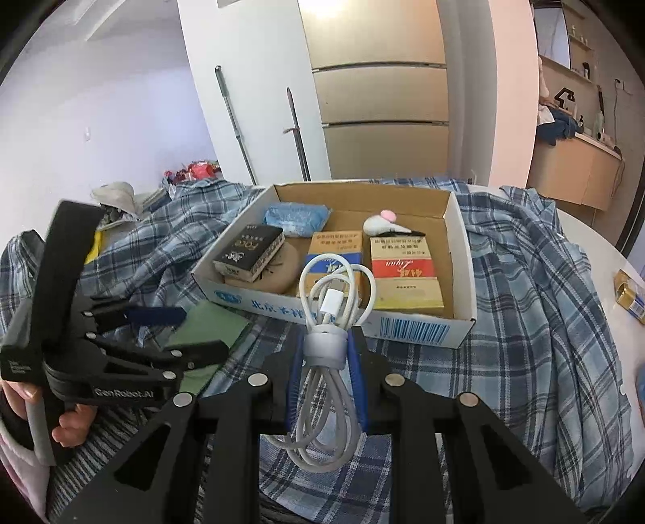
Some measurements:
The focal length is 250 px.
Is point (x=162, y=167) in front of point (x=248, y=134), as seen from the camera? No
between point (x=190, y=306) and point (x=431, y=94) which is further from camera Point (x=431, y=94)
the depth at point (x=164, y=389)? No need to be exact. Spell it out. Ten centimetres
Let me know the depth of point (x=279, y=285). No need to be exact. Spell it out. Twenty-two centimetres
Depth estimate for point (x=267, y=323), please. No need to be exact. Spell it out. Twenty-one centimetres
